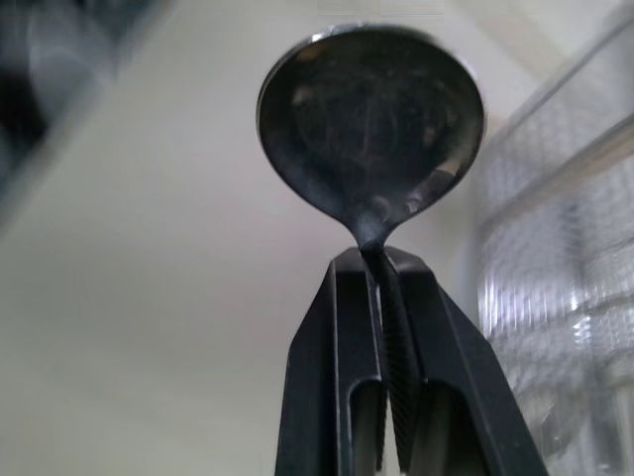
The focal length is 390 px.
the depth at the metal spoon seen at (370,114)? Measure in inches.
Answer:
I'd say 3.5in.
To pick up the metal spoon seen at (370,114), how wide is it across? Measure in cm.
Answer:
My estimate is 4.7cm.
